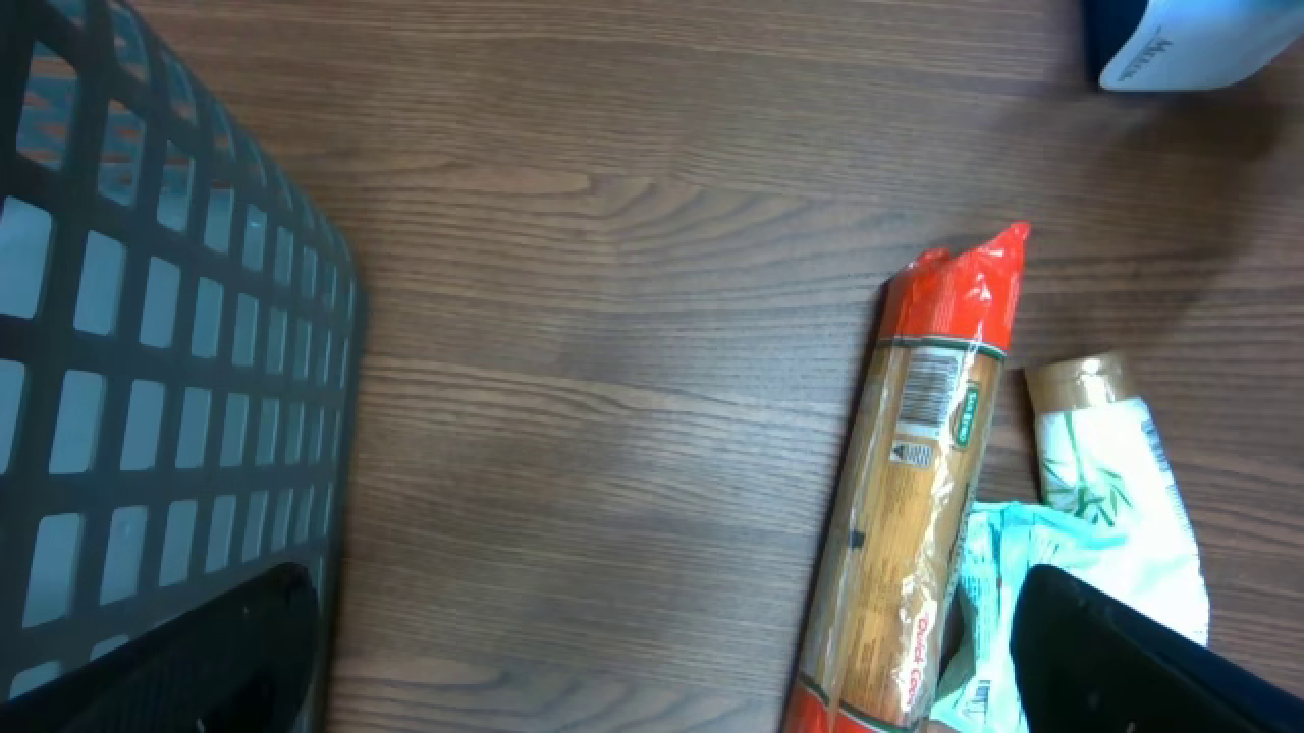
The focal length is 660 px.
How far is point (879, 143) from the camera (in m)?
0.392
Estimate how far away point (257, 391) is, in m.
0.249
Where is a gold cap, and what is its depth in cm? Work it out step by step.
Pixel: (1084, 383)
Edge pixels: (1076, 359), (1085, 407)
Span in pixels = sqrt((1085 - 1076)^2 + (407 - 359)^2) = 49 px
Real span: about 2.5 cm
Distance = focal length * real span / span in pixels = 660 * 2.5 / 49 = 33.7 cm
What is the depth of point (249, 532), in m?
0.250
